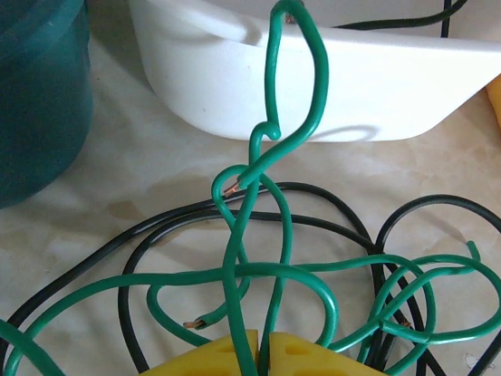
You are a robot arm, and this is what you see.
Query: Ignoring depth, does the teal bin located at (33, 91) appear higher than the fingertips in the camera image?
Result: Yes.
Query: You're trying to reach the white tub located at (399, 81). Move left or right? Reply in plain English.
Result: The lateral correction needed for the white tub located at (399, 81) is to the right.
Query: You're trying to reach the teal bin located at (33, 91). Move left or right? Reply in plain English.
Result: The lateral correction needed for the teal bin located at (33, 91) is to the left.
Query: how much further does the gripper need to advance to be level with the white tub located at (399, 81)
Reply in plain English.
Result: The fingertips would come level with the white tub located at (399, 81) after a forward move of 5.1 centimeters.
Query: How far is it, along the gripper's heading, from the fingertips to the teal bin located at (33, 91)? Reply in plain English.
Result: Along the tool axis, the teal bin located at (33, 91) sits beyond the tool tip by 1.8 centimeters.
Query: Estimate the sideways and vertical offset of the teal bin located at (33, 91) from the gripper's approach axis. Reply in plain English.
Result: Aligning the claw with the teal bin located at (33, 91) in the gripper's frame takes 5.4 centimeters left and 6.3 centimeters up.
